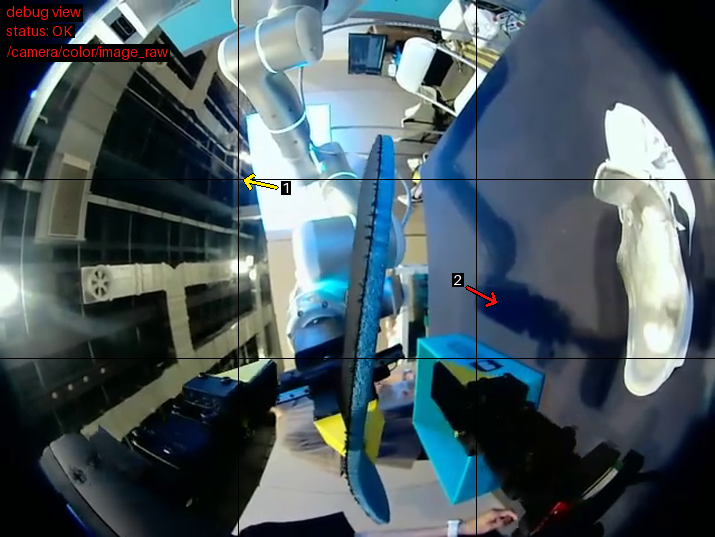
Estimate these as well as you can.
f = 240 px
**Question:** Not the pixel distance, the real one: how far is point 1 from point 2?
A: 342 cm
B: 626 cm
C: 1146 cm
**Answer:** B

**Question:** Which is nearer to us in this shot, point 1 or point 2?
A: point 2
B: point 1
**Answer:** A

